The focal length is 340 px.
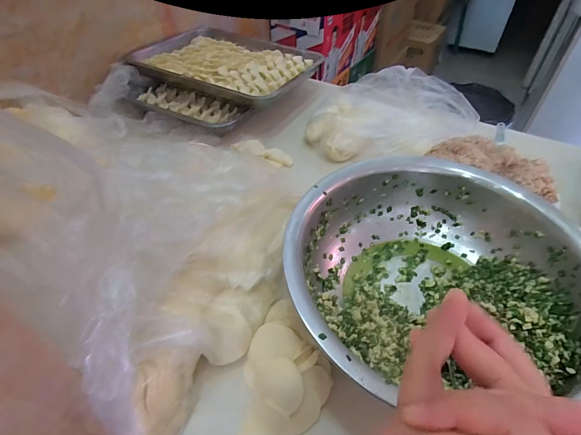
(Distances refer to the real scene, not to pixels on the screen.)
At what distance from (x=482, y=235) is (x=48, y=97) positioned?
0.733 m

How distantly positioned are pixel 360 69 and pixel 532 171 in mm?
1185

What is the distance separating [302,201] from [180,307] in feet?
0.618

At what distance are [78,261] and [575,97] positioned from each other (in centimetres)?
192.3

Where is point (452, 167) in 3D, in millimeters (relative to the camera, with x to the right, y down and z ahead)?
(233, -72, 474)

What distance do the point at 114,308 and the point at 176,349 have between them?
10.5 cm

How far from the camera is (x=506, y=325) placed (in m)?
0.333

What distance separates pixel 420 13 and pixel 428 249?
2408mm

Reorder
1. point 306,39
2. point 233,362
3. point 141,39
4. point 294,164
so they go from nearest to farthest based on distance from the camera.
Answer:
1. point 233,362
2. point 294,164
3. point 141,39
4. point 306,39

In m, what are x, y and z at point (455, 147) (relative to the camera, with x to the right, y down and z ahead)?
(0.278, -0.118, 0.556)

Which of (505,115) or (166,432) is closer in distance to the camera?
(166,432)

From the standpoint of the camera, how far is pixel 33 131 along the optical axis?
23.1 centimetres

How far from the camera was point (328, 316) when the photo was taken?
1.260ft

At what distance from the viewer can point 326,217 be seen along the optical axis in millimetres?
452

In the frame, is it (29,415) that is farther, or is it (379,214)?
(379,214)

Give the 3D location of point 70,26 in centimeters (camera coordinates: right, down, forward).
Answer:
(-43.2, -37.8, 68.4)

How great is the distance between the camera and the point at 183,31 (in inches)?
35.13

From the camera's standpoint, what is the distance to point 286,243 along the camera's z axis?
37.0 cm

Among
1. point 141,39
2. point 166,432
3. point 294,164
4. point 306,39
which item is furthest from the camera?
point 306,39

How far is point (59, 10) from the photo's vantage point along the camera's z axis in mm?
654

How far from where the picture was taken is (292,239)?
1.240 ft

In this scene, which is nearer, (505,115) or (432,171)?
(432,171)

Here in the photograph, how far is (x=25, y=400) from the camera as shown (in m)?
0.216
